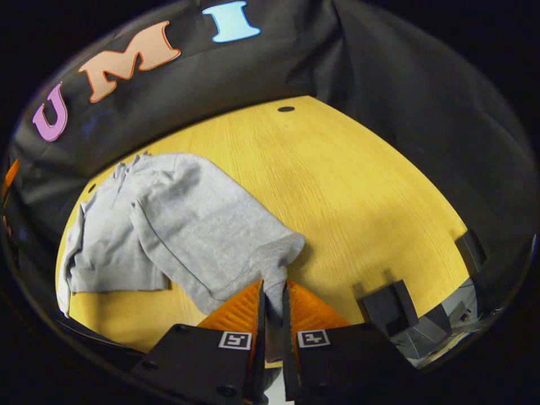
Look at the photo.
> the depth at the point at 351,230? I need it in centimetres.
21.3 centimetres.
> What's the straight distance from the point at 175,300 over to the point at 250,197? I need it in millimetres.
205 millimetres.
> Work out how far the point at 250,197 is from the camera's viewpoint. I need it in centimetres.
27.1 centimetres.
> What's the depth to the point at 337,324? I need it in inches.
2.7 inches.
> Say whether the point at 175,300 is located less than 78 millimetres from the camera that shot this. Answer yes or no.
No.
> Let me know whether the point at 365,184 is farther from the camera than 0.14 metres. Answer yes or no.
Yes.
